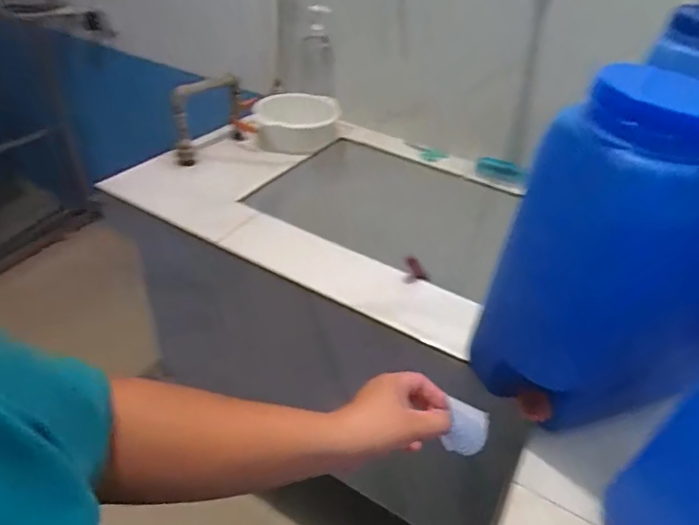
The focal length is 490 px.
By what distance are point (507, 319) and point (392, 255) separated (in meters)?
0.71

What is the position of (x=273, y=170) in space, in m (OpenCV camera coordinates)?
(-0.175, -0.212, 1.133)

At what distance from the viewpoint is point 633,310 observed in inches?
20.25

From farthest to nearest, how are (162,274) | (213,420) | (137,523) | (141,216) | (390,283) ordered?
(137,523), (162,274), (141,216), (390,283), (213,420)

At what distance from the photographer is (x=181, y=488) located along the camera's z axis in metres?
0.42

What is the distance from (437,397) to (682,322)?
0.857 feet

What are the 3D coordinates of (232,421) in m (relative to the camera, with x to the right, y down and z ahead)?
(-0.104, 0.141, 0.436)

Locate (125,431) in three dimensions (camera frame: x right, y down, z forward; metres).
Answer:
(-0.185, 0.140, 0.406)

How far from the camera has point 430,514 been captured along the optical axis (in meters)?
1.05

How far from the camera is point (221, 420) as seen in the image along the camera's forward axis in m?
0.43

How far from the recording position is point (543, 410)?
1.978ft

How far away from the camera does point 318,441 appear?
452 millimetres

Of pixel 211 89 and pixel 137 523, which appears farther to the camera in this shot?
pixel 137 523

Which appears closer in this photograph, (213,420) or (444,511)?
(213,420)

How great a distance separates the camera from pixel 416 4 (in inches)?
48.22

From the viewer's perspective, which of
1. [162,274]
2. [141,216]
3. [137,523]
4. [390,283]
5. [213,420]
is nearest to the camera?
[213,420]

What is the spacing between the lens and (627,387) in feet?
1.86

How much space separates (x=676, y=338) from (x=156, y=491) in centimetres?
52.9

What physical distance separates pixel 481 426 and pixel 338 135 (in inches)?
35.62

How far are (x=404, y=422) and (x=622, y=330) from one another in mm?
259

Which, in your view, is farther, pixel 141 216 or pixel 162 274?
pixel 162 274

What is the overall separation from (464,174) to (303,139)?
1.330ft

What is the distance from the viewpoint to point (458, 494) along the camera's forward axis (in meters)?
1.03
